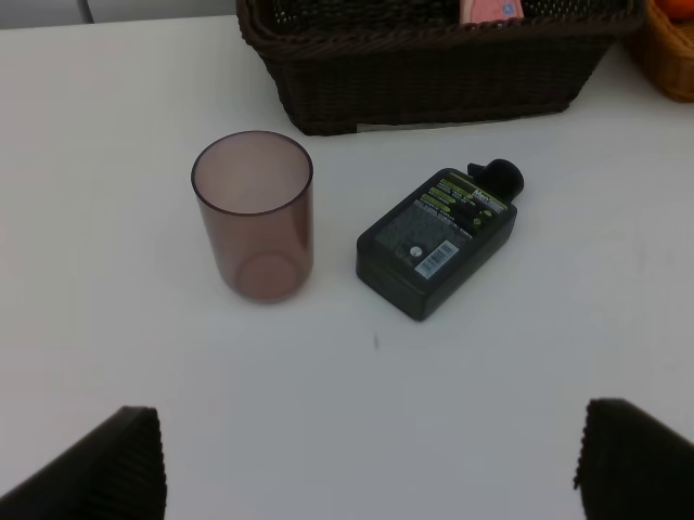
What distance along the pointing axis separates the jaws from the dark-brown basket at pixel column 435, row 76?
The gripper's remaining advance to be level with the dark-brown basket is 41.1 cm.
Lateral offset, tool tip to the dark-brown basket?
For the fingers to line up with the dark-brown basket, the hand should shift 6.2 cm to the right.
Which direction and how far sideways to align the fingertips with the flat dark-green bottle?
Laterally, the flat dark-green bottle lies away from the gripper tips by 5.6 cm to the right.
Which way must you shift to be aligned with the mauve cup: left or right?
Relative to the end effector, the mauve cup falls on the left.
